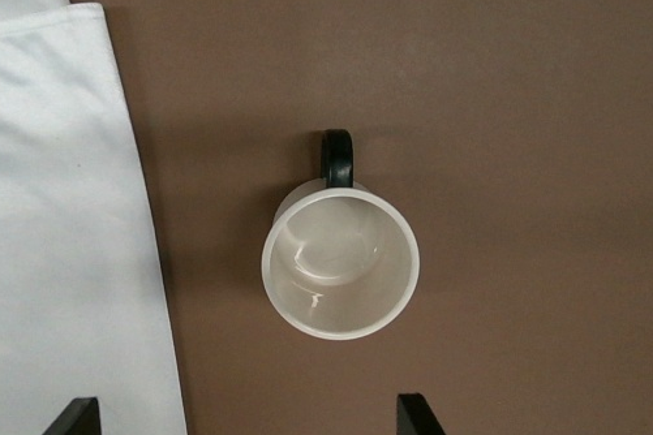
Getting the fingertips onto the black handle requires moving 4.5 cm to the right, 8.9 cm up and 15.9 cm forward.
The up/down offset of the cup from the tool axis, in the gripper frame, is 1.0 cm up.
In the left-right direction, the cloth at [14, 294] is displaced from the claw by 20.0 cm to the left.
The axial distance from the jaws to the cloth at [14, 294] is 23.5 cm.
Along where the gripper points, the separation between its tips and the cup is 22.3 cm.
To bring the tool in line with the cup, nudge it right.
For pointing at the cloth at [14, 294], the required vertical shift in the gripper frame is down.
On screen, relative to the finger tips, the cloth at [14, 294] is higher.
